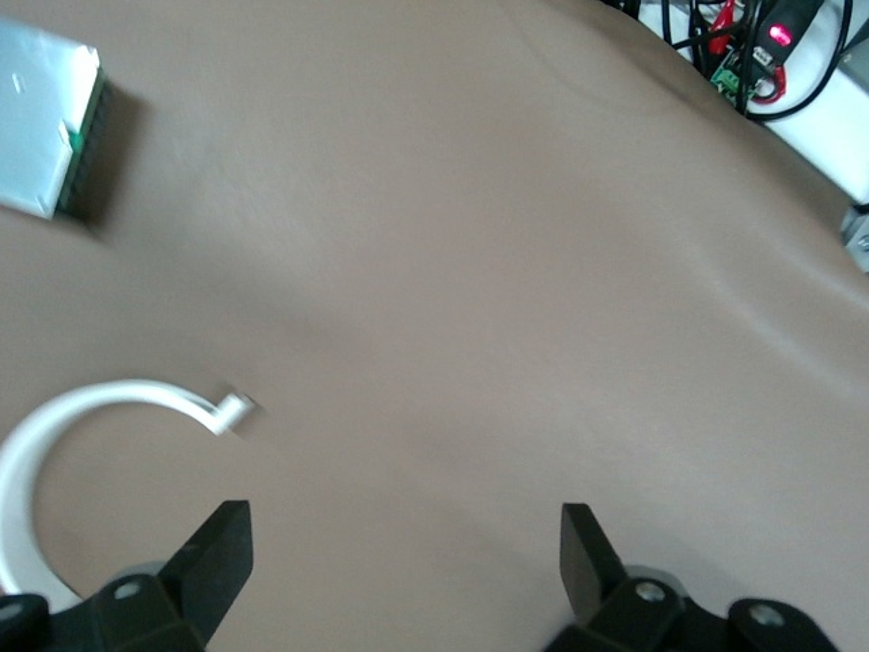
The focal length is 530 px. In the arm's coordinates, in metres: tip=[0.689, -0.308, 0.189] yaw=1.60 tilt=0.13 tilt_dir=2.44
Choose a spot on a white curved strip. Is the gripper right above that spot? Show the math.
White curved strip: at (25, 571)
Going straight down, the gripper lands at: (400, 425)
Error right in the picture ≈ -0.239 m
Error up in the picture ≈ -0.083 m
Picture right, in the arm's axes = (cos(yaw), sin(yaw)) = (cos(1.60), sin(1.60)) = (-0.029, 1.000)
Picture up, in the arm's axes = (-sin(yaw), cos(yaw)) = (-1.000, -0.029)
Move = error right · picture right + error up · picture up = -0.239 · (-0.029, 1.000) + (-0.083) · (-1.000, -0.029) = (0.090, -0.237) m
New position = tip + move = (0.689, -0.308) + (0.090, -0.237) = (0.779, -0.545) m
Distance to move = √(0.090² + (-0.237)²) = 0.254 m
Lined up (within 0.02 m)? 0.254 ≥ 0.02, so no
